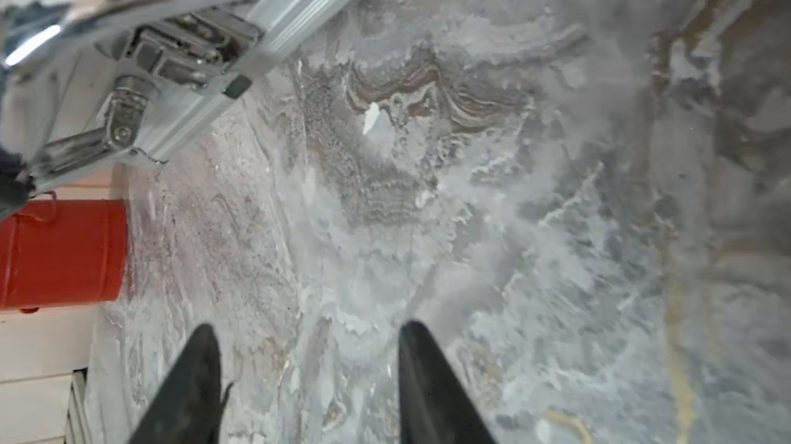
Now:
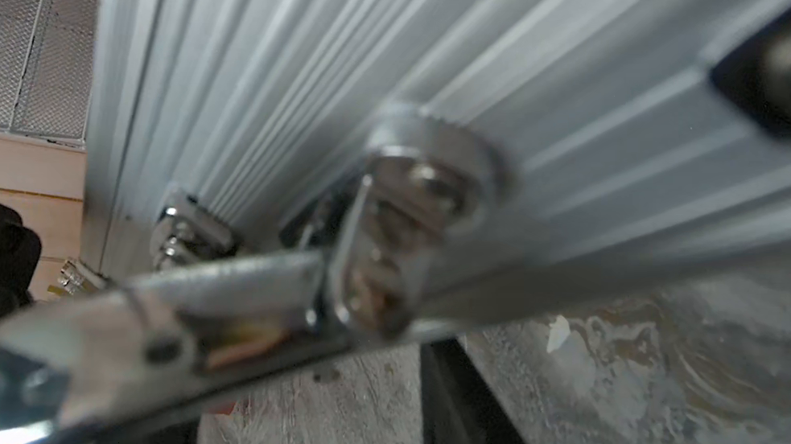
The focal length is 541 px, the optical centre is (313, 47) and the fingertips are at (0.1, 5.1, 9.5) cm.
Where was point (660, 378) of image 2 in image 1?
[436, 121]
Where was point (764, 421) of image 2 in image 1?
[497, 124]
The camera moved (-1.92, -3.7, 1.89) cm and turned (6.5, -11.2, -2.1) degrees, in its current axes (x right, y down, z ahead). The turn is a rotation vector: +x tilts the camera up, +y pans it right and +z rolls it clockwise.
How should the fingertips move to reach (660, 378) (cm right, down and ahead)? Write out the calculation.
In image 1: (436, 121)
Lens distortion: small, but non-square pixels can throw off triangulation
Depth by eye ~ 14.1 cm
Right of the camera ~ 9.1 cm
Down from the camera ~ 8.1 cm
Offset = (right, down, depth) - fingertips = (9.1, 8.1, 14.1) - (0.1, 5.1, 9.5) = (9.0, 3.0, 4.6) cm
Between the fingers? no
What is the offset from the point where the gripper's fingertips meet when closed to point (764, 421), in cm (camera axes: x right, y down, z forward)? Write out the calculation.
In image 1: (497, 124)
Lens distortion: small, but non-square pixels can throw off triangulation
Depth by eye ~ 11.8 cm
Right of the camera ~ 9.9 cm
Down from the camera ~ 7.6 cm
Offset = (right, down, depth) - fingertips = (9.9, 7.6, 11.8) - (0.1, 5.1, 9.5) = (9.8, 2.5, 2.3) cm
Between the fingers? no
